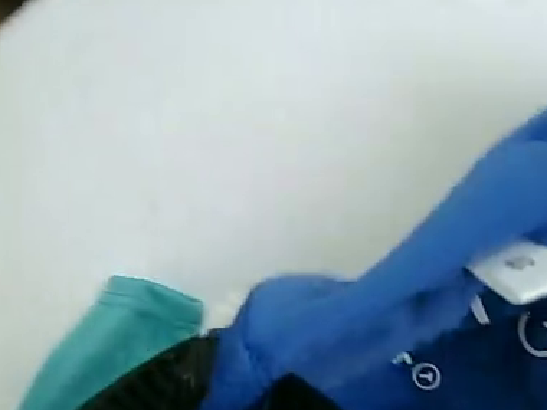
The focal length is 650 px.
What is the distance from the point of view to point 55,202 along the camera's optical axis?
1.304 ft

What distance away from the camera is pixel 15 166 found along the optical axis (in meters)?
0.41

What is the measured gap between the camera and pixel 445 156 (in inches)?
12.96

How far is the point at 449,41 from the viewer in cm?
33.7

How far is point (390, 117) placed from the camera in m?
0.34

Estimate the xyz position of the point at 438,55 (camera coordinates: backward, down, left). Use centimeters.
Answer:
(-33.8, -7.4, -8.2)

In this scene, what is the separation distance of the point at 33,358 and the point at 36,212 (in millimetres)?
90

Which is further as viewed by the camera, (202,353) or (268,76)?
(268,76)

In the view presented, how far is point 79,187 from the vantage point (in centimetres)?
39.4

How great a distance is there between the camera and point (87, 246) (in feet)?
1.26

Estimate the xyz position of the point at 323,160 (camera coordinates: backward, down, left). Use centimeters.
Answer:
(-34.9, -2.3, -2.6)

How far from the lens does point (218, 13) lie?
1.257 ft

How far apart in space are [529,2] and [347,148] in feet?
0.35

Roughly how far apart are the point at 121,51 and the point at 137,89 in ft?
0.09

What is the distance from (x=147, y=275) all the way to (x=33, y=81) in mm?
152

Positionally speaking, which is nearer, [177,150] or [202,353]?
[202,353]

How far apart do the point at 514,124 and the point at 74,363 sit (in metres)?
0.25

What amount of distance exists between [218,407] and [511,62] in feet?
0.88

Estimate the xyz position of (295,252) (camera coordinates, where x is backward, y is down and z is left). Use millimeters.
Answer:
(-344, 25, -12)

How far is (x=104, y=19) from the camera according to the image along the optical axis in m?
0.41
